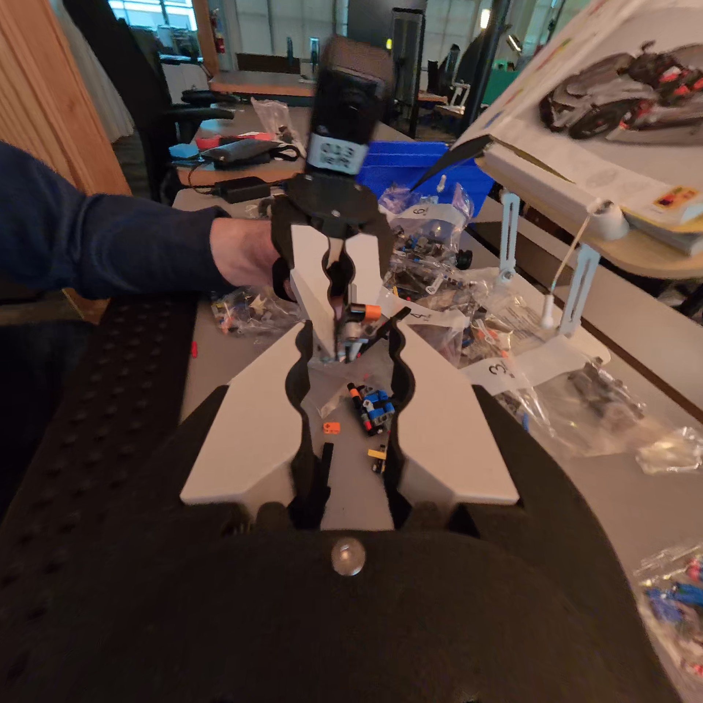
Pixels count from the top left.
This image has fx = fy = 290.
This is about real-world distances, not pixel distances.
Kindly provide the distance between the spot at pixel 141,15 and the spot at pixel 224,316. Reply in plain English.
Straight-line distance, the spot at pixel 141,15 to the spot at pixel 224,316: 6.8m.

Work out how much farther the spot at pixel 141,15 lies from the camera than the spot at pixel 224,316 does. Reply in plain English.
The spot at pixel 141,15 is more remote from the camera than the spot at pixel 224,316 by 3.9m.

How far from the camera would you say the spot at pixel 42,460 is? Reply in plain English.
The camera is separated from the spot at pixel 42,460 by 0.2m.

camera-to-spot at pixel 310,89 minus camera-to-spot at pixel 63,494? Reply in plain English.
How much farther the spot at pixel 310,89 is than the spot at pixel 63,494 from the camera: 1.3m.

